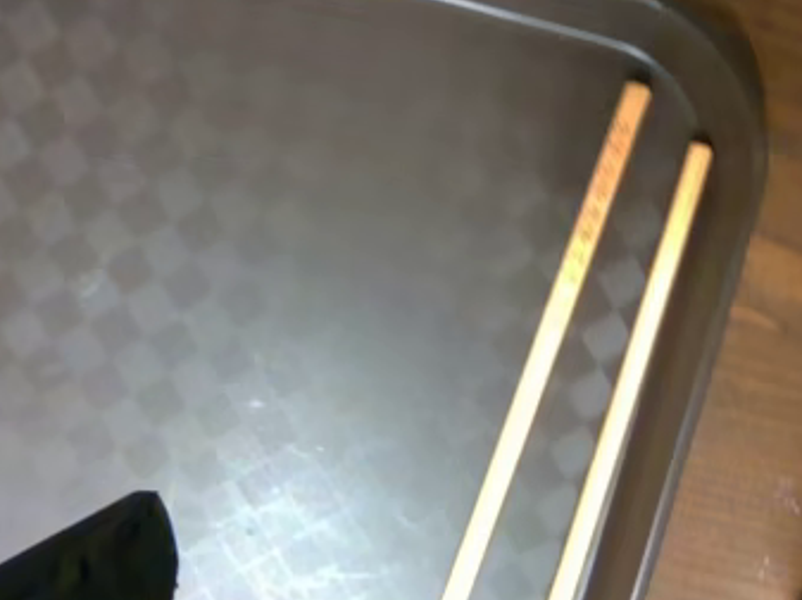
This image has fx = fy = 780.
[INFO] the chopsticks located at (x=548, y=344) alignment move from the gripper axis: 0.4 in to the right, 1.7 in down
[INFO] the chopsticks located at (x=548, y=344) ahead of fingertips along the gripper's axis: 5.1 in
